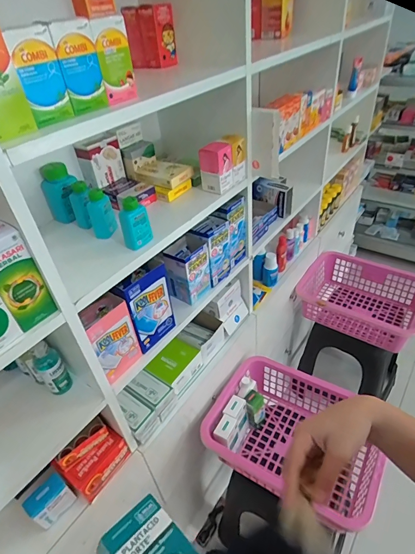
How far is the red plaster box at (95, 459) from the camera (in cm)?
69.9
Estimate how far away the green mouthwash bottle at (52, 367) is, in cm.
60.0
